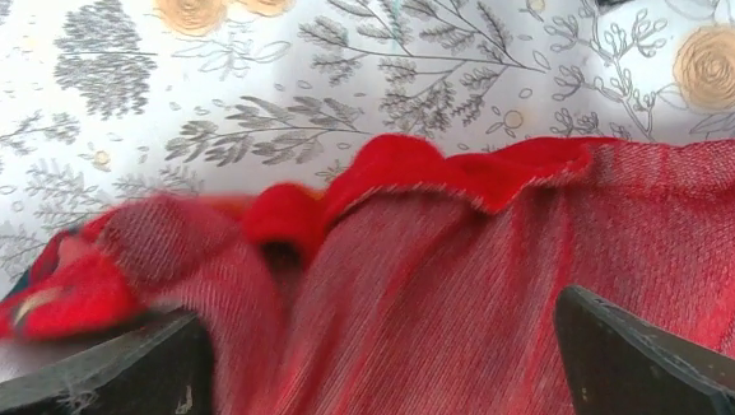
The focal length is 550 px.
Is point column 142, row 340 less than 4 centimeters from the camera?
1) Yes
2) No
2
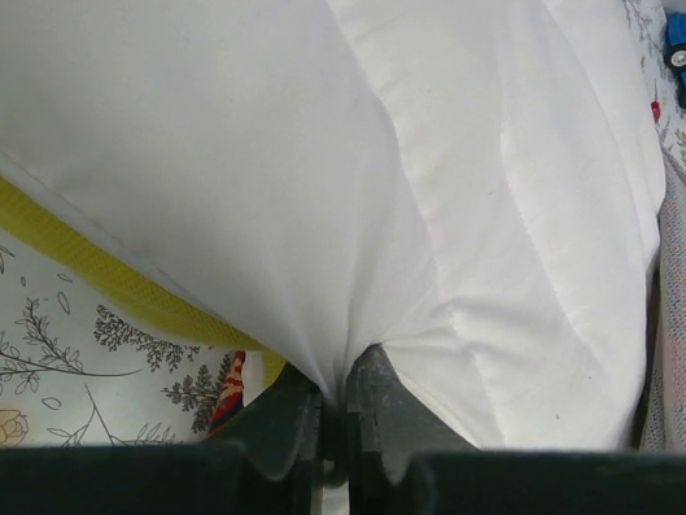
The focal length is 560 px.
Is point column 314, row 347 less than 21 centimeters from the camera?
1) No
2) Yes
2
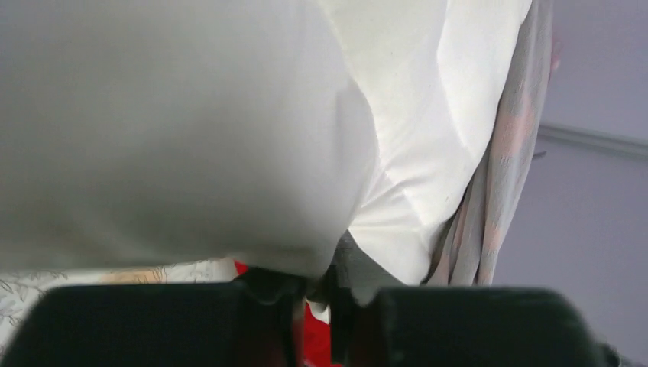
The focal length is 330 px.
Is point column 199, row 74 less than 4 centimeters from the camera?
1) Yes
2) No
2
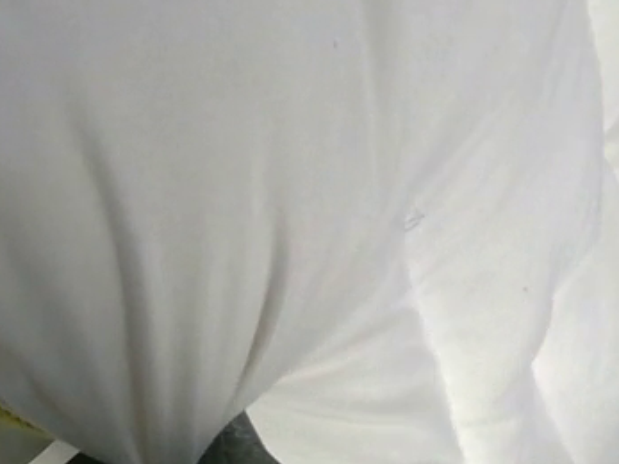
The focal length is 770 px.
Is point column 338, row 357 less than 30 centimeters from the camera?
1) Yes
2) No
1
